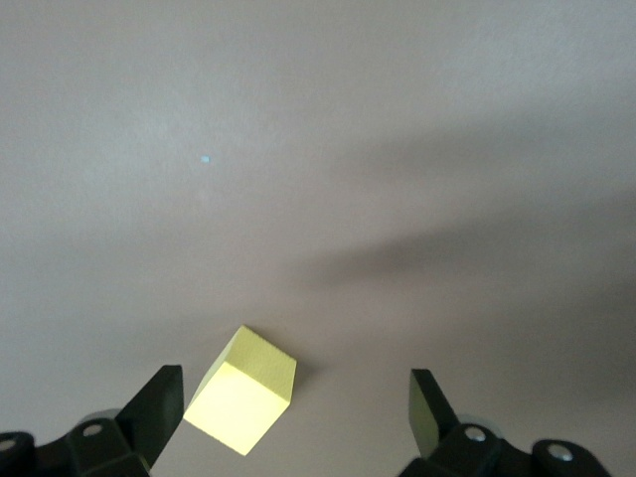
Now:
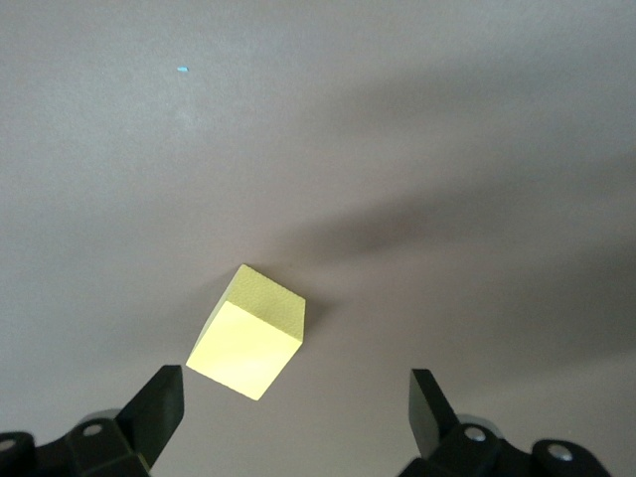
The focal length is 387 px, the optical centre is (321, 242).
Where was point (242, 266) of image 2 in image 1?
[242, 327]
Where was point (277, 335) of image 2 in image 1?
[268, 395]
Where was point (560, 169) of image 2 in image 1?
[530, 258]
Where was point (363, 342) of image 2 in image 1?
[348, 405]
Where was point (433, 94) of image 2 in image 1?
[417, 190]
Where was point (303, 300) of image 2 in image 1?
[294, 362]
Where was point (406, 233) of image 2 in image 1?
[391, 306]
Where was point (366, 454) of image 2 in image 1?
out of view
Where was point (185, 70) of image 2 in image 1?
[207, 160]
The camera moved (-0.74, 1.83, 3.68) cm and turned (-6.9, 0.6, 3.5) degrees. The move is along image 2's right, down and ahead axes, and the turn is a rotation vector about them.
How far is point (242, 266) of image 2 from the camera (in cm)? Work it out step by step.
Same point in image 1: (242, 327)
Lens distortion: small
Corrected for the turn = (242, 327) rotated by (6.9, -0.6, -3.5) degrees = (243, 284)
Parallax in y = 284 − 266 = 18 px
Pixels from centre = 284 − 242 = 42 px
Depth = (focal length × move down − pixels from centre × move ahead) ÷ parallax = (387 × 1.83 − 42 × 3.68) ÷ 18 = (708.21 − 154.56) ÷ 18 = 553.65 ÷ 18 = 30.8 cm
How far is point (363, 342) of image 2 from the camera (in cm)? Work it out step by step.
Same point in image 1: (348, 405)
Lens distortion: small
Corrected for the turn = (348, 405) rotated by (6.9, -0.6, -3.5) degrees = (351, 351)
Parallax in x = 351 − 363 = -12 px
Pixels from centre = 351 − 321 = 30 px
Depth = (focal length × move right − pixels from centre × move ahead) ÷ parallax = (387 × (-0.74) − 30 × 3.68) ÷ (-12) = (-286.38 − 110.4) ÷ (-12) = -396.78 ÷ (-12) = 33.1 cm
